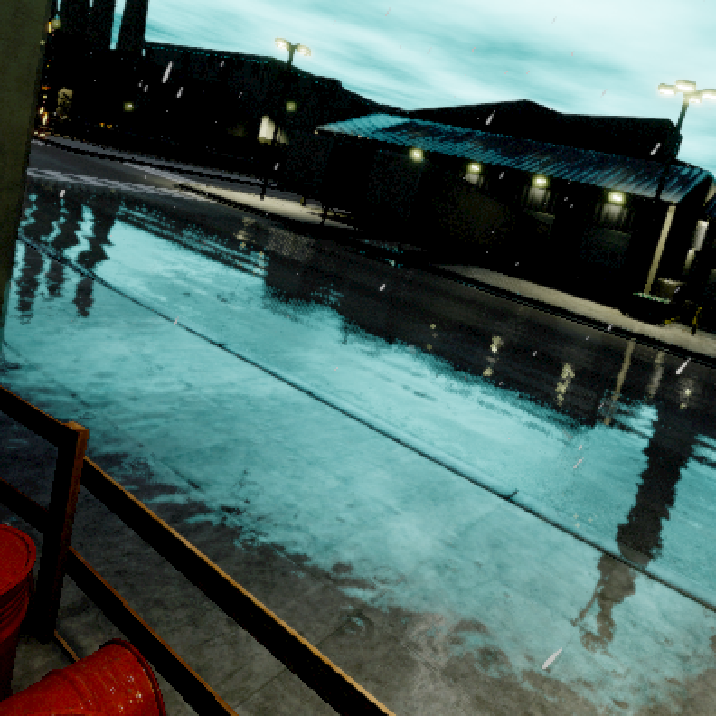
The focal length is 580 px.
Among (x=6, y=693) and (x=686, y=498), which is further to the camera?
(x=686, y=498)

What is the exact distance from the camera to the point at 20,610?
3.10m

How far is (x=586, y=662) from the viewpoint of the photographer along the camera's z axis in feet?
14.3

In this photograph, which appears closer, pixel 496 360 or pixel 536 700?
pixel 536 700

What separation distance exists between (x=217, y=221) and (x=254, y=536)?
2161 centimetres

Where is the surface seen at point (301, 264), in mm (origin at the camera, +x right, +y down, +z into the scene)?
(-1775, -3162, 19252)

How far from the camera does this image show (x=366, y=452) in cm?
683

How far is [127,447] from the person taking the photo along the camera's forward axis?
601 cm

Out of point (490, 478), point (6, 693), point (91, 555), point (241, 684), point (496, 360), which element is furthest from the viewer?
point (496, 360)

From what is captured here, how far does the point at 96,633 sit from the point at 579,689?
312cm

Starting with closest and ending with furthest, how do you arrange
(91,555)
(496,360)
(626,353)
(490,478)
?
1. (91,555)
2. (490,478)
3. (496,360)
4. (626,353)

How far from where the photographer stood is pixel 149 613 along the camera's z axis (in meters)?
4.17

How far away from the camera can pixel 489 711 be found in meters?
3.85

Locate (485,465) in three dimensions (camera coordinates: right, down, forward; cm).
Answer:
(173, 138, 774)

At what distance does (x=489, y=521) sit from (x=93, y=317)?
6.65 meters

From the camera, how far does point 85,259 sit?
45.1ft

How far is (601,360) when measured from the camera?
15299 mm

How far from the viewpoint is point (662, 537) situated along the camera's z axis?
6804mm

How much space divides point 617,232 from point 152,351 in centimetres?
3107

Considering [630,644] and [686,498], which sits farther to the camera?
[686,498]

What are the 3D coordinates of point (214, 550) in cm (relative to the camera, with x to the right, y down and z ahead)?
(-104, 141, 484)

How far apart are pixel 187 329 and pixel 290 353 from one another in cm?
175

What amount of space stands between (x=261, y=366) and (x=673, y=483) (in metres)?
6.33
